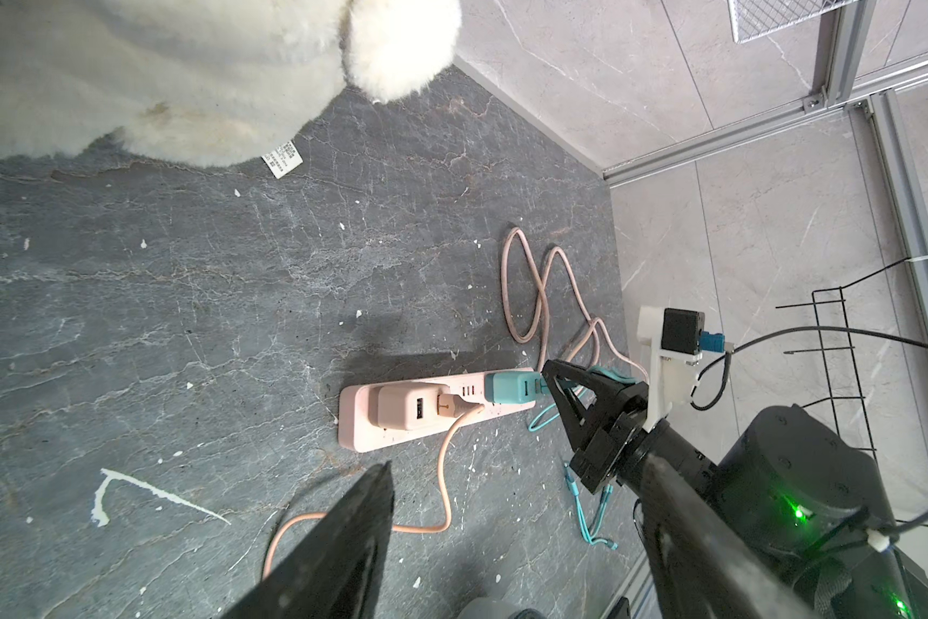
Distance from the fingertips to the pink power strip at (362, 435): 20.5 cm.
